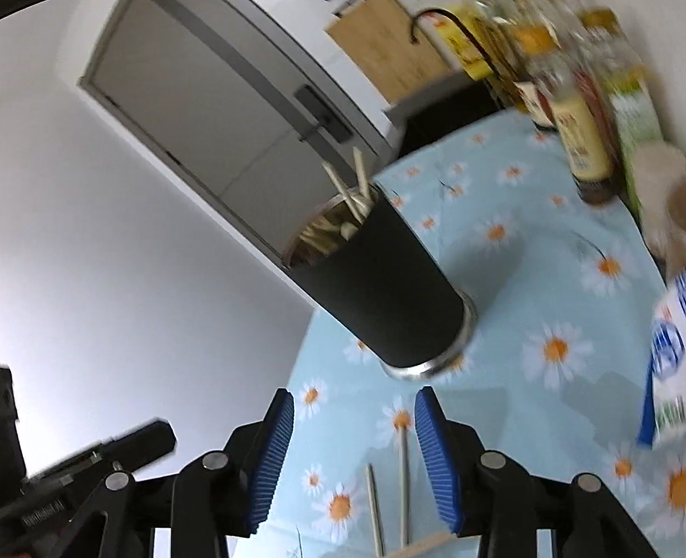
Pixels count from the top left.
Estimate, in the real 3D scene, the distance from point 300,302 to point 217,178. I need it in cm. No need to be exact. Digits only.
=> 87
closer to camera: point 376,289 or point 300,302?
=> point 376,289
Please report the distance between the lens and point 394,390. I need it in cm. No need to be exact. Digits only.
=> 32
depth of point 208,180
I need it in cm. No need to be exact. Digits only.
=> 154
Between point 573,182 and point 217,178, what's closest to the camera?
=> point 573,182
Measure the straight-line distance from point 394,390 to point 376,289. I need it in cm. No need to be exact. Digits only.
=> 13
How far does point 396,297 lie from the point of view of this shot? I need it in cm. No need to be exact. Digits only.
=> 26
distance point 573,182 and point 396,297
I need it in cm. No need to be exact. Digits only.
=> 29
